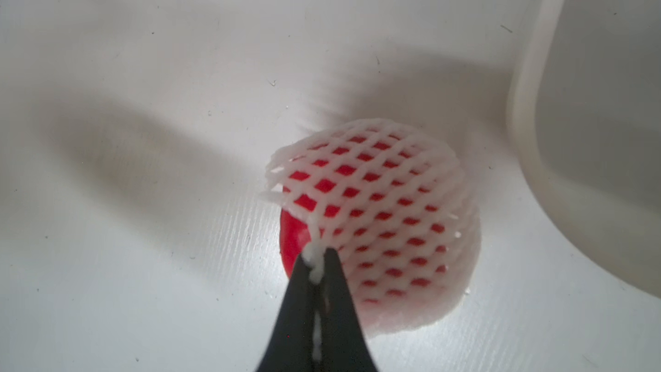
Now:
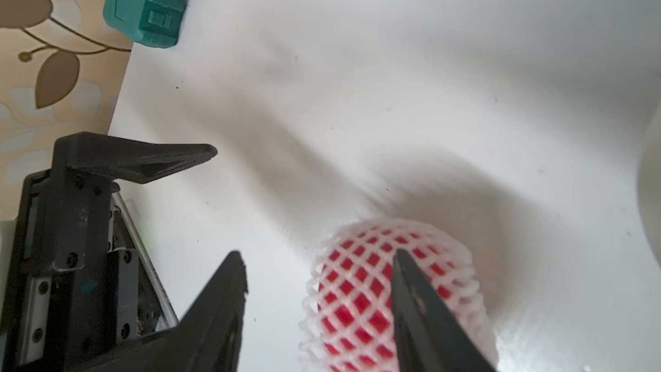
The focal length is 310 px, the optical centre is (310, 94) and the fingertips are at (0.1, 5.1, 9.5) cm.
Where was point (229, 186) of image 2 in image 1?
[73, 208]
